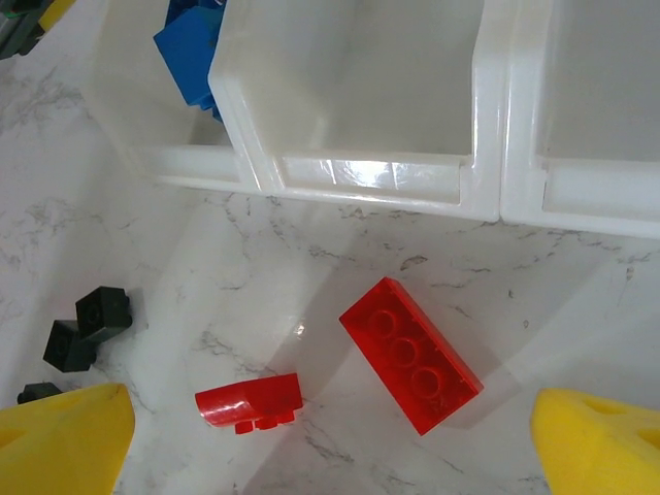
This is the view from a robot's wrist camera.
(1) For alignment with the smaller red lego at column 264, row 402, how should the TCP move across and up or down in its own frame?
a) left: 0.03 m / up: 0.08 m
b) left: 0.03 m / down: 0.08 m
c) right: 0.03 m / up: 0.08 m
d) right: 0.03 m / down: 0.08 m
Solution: b
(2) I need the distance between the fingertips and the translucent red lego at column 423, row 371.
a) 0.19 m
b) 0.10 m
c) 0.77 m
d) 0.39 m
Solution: b
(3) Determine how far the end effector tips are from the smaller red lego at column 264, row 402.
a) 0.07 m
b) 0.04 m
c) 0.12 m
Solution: c
